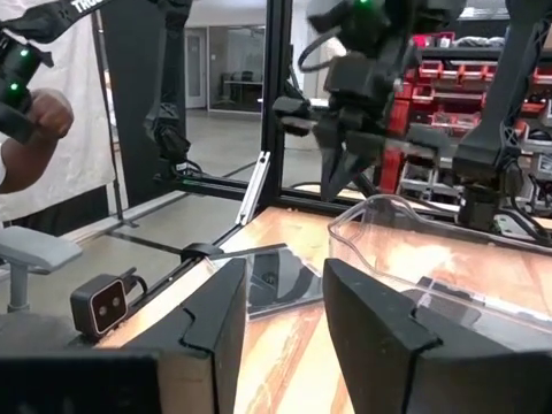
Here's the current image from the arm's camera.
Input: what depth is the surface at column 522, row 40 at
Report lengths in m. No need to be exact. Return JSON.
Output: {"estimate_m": 0.52}
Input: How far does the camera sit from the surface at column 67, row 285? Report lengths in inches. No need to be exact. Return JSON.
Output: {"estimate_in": 71}
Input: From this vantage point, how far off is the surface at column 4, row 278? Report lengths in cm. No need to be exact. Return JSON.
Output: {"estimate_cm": 177}
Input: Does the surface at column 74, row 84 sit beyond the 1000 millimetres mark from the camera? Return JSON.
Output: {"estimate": true}
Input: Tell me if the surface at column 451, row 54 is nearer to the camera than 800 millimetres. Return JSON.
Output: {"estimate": false}
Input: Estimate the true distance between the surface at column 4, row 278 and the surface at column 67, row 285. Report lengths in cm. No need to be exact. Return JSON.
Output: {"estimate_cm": 32}
